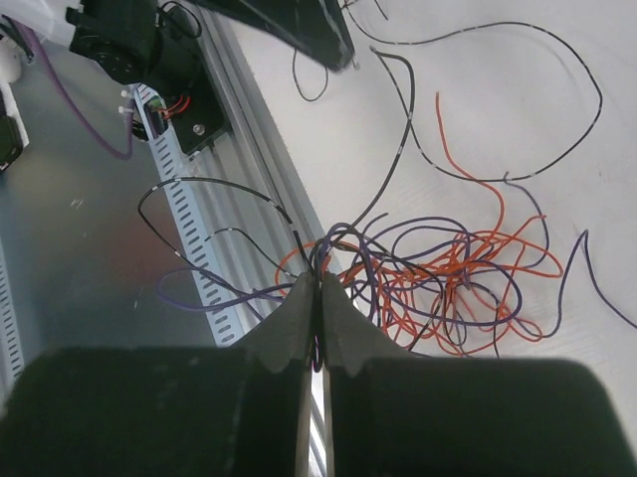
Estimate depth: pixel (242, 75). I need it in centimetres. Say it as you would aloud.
Forty-five centimetres.
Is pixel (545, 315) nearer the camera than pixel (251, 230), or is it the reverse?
Pixel (545, 315).
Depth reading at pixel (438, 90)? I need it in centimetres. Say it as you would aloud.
Thirty-six centimetres.
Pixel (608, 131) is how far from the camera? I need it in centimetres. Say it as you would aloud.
Thirty-one centimetres.
